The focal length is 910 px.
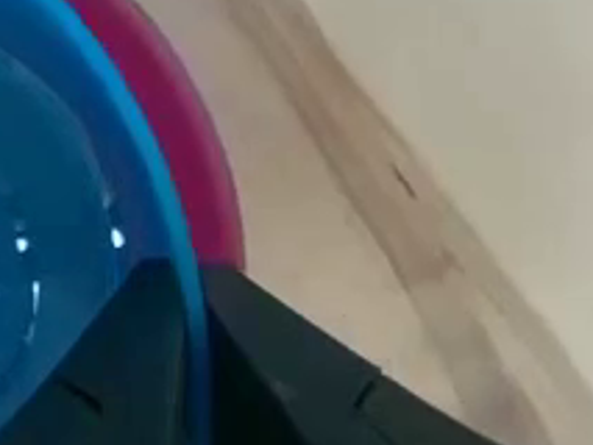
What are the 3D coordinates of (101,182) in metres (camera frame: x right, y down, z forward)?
(-0.028, -0.006, 0.130)

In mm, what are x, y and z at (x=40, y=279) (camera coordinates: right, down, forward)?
(-38, 9, 131)

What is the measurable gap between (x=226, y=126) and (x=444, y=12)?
4.3cm

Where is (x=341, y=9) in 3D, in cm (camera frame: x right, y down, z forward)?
(0.7, -3.8, 16.4)

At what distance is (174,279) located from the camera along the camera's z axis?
9.9 centimetres

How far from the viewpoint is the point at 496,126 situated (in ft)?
0.557

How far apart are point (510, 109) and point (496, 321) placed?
0.127ft

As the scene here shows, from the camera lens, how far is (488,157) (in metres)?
0.171

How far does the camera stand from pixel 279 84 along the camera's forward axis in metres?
0.165

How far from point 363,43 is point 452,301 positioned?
0.050 m

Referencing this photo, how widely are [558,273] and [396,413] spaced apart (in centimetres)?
10.8

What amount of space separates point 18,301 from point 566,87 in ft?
0.335

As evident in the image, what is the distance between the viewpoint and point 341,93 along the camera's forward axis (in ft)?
0.546

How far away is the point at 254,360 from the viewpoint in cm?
8.2

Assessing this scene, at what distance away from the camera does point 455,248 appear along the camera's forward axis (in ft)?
0.569

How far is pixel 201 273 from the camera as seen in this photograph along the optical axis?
10.5 centimetres

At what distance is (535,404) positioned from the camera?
0.180 meters

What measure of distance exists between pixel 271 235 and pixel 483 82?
0.046 metres
